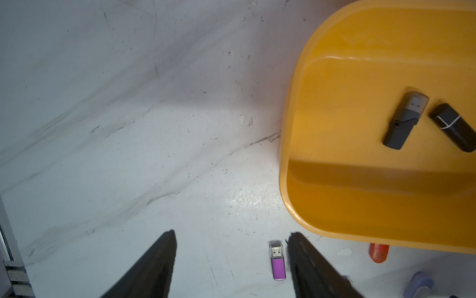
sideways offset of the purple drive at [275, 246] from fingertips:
Right: 5.3 cm.
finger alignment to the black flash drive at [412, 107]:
Right: 17.6 cm, up: 4.6 cm.
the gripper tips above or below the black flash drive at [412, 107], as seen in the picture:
Below.
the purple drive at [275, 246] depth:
21.7 cm.
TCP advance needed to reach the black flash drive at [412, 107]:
10.1 cm.
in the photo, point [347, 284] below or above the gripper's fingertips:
Below.
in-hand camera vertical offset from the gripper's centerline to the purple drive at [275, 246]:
Down: 11.8 cm.
